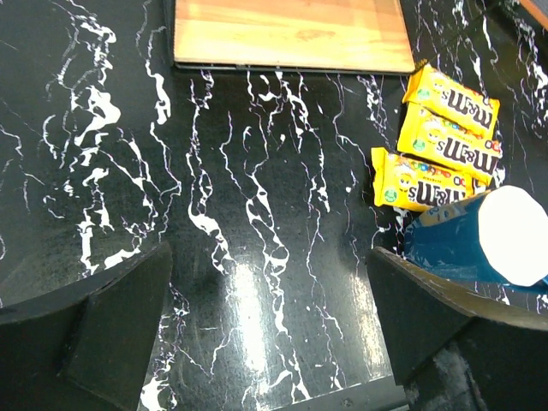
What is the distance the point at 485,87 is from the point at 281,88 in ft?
1.007

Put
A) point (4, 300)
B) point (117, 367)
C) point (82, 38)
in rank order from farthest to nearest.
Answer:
point (82, 38) → point (4, 300) → point (117, 367)

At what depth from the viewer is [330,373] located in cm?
32.1

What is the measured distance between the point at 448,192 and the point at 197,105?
0.964ft

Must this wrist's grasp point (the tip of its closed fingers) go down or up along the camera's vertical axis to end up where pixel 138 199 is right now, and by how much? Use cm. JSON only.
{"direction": "up", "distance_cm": 2.8}

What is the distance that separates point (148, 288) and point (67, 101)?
0.856ft

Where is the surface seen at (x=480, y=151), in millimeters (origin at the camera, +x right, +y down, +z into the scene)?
(252, -70, 405)

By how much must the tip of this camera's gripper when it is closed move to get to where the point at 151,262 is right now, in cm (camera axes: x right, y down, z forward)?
(-4.2, 0.0, -2.9)

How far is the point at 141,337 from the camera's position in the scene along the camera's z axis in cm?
11.1

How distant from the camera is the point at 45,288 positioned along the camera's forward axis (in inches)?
10.42

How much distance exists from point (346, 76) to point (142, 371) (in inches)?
14.72

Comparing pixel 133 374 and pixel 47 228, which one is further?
pixel 47 228

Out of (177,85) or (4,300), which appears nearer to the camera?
(4,300)

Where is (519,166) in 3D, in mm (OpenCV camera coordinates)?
(334, -58, 452)

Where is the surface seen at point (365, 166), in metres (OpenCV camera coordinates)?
(0.102, -0.048, 0.377)

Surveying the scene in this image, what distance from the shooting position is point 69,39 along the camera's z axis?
12.08 inches

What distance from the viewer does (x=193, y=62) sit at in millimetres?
329

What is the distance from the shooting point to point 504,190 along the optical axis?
27.9cm

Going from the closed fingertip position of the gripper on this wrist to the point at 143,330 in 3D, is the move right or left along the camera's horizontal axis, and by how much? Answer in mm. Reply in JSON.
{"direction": "left", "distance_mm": 43}

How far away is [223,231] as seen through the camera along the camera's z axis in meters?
0.316

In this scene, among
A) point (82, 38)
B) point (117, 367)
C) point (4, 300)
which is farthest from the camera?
point (82, 38)

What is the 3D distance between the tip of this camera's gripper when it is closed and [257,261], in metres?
0.174

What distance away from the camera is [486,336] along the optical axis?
7.2cm

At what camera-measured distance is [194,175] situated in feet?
1.043

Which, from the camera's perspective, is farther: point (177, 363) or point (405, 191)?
point (405, 191)

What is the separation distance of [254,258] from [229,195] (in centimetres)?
6.5

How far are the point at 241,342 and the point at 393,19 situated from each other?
41.5cm
